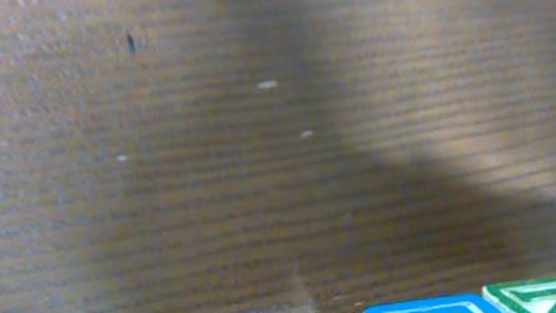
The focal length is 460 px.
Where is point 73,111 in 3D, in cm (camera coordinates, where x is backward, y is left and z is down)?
(-13.2, 5.3, -1.2)

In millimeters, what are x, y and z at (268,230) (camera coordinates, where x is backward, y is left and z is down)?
(-131, 2, 21)

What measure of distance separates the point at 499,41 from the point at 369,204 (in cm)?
6.9

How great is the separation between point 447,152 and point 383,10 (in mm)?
48

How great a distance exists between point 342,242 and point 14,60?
0.100m

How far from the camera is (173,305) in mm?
127

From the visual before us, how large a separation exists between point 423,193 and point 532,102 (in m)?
0.049

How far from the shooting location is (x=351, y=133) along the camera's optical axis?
0.447 ft

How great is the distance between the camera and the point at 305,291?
0.425 feet

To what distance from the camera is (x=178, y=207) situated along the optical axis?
0.428ft

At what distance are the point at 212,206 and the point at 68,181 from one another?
3.7 cm

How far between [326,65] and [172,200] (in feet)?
0.192

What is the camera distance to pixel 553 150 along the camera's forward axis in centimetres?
14.0

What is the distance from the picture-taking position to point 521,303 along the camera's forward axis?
90 mm

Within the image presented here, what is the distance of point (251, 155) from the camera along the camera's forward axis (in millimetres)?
134

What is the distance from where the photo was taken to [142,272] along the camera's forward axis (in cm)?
12.8

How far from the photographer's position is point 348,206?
0.438 ft

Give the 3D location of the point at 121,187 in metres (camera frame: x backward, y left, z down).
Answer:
(-0.130, 0.041, 0.009)
